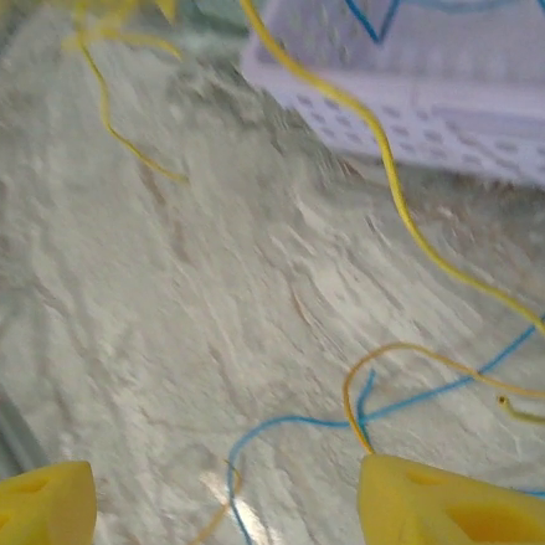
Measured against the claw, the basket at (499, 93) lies right.
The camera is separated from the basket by 15.2 cm.
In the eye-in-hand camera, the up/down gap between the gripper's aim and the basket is 6.6 cm up.
